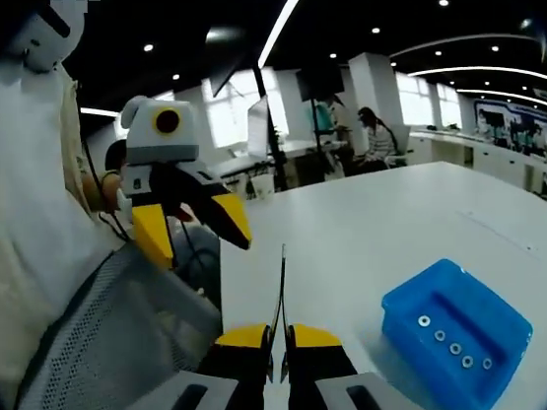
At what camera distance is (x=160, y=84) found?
3253 millimetres

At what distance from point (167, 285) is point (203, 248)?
622 millimetres

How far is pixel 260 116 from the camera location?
2.528 feet

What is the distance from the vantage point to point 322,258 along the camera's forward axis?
338 mm

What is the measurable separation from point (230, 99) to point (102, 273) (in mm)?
4457

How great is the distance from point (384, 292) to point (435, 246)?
0.520 feet

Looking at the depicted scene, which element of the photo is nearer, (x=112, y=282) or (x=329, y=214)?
(x=112, y=282)

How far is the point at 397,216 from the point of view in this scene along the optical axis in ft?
1.380

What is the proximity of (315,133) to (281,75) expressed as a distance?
308.0 centimetres

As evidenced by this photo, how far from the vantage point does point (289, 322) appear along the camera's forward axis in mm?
226

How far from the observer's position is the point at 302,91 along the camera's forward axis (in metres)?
1.841

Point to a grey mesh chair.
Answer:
(106,326)

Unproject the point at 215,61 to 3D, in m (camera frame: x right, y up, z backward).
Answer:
(-0.267, 0.671, -0.766)

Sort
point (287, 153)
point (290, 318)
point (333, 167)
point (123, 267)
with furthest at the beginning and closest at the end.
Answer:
point (333, 167) → point (287, 153) → point (290, 318) → point (123, 267)

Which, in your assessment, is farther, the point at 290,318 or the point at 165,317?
the point at 290,318

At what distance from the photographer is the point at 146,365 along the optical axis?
0.129m

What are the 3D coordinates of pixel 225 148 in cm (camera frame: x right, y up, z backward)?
(-101.2, 120.4, -418.1)

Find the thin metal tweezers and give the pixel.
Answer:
(283, 288)

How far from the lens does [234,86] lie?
3813 mm

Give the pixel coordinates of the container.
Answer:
(456,334)
